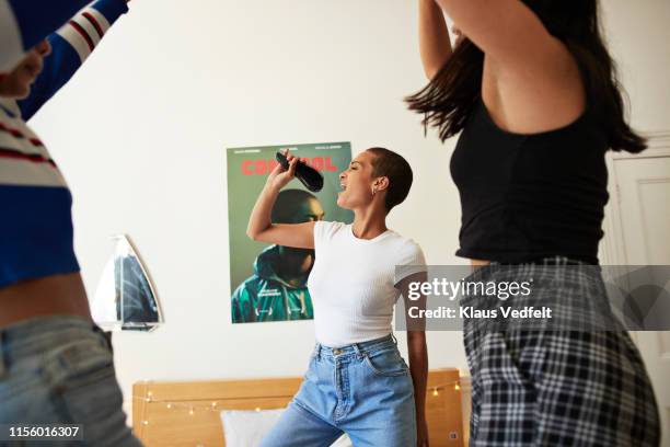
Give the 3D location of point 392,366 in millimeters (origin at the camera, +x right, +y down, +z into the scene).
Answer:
(166, 412, 1586)

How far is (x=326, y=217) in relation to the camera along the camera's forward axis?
280 cm

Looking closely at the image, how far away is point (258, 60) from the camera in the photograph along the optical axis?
296 cm

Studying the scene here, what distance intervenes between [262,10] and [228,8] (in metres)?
0.19

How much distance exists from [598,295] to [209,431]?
7.30 ft

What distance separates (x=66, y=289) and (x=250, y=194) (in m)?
2.22

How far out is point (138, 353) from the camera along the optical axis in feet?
8.97

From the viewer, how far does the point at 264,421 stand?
2.39m

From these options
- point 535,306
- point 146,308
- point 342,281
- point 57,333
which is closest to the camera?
point 57,333

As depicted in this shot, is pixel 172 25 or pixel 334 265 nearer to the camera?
pixel 334 265

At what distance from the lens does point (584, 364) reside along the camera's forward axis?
63 centimetres

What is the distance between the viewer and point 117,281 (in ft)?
9.11

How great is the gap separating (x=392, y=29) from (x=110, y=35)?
5.02 ft

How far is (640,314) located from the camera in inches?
113

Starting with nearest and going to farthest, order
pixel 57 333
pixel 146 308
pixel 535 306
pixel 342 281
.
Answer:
pixel 57 333
pixel 535 306
pixel 342 281
pixel 146 308

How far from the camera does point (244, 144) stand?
9.49 ft

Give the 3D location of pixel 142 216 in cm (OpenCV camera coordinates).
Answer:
(-100, -4, 286)

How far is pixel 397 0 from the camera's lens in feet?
9.79

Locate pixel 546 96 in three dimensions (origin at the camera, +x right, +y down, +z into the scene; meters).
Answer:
(0.27, -0.16, 0.71)

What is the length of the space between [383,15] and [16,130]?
2596 millimetres

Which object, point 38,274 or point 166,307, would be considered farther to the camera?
point 166,307

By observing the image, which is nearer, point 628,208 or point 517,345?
point 517,345

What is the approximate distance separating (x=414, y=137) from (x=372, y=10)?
0.74 m
